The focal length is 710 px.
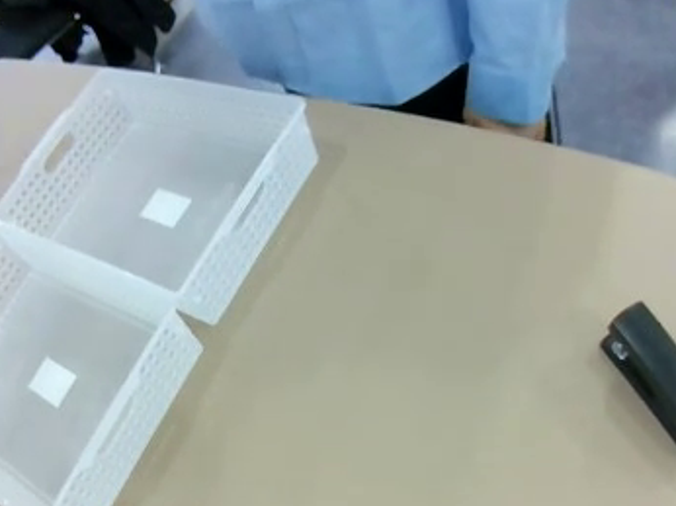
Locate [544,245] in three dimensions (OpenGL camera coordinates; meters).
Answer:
(0.165, 0.008, -0.555)

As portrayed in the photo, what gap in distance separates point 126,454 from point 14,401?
0.578 ft

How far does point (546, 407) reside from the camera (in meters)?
0.486

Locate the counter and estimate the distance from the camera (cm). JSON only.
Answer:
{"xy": [434, 401], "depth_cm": 51.4}

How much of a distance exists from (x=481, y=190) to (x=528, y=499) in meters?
0.265

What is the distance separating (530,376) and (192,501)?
28.0cm

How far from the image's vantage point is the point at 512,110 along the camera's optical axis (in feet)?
2.108

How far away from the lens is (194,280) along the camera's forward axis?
1.829 ft

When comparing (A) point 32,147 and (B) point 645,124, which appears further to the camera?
(B) point 645,124

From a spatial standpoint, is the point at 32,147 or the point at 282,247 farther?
the point at 32,147

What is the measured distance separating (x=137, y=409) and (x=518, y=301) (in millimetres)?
312

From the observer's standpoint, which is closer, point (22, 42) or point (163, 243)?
point (163, 243)

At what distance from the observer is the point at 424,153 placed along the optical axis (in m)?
0.641

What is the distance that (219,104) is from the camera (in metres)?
0.689

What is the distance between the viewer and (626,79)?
1775 millimetres

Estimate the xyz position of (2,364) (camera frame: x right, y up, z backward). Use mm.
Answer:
(-346, -109, -670)

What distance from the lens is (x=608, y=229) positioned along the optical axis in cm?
54.5

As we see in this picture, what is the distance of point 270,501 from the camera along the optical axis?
510mm
